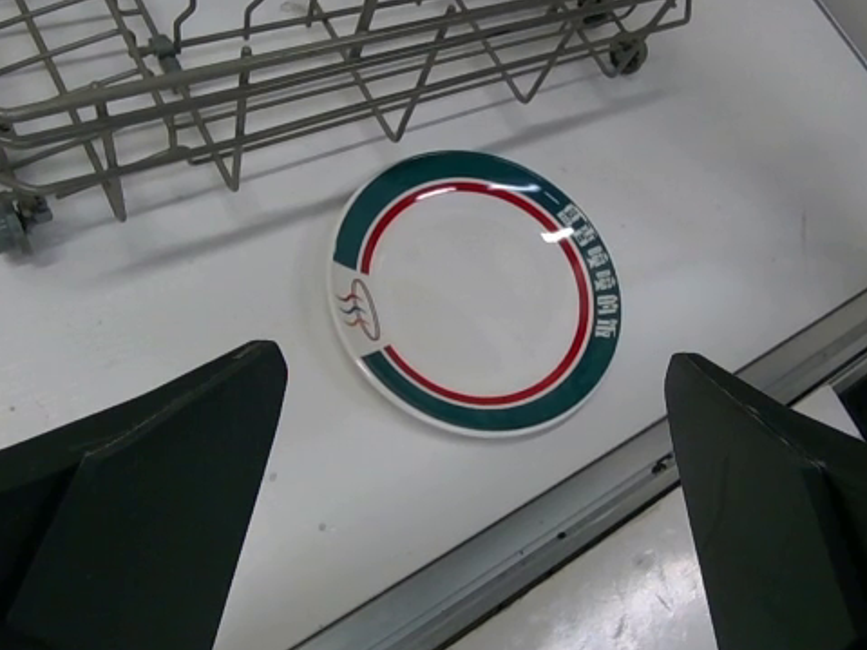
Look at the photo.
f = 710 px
With sorted(objs, key=lambda o: o.x), would the dish rack at pixel (143, 4) appear before or after a detection at the image's centre column?
Before.
Which vertical edge of the frame is the closest one to the dish rack at pixel (143, 4), left or right?
Left.
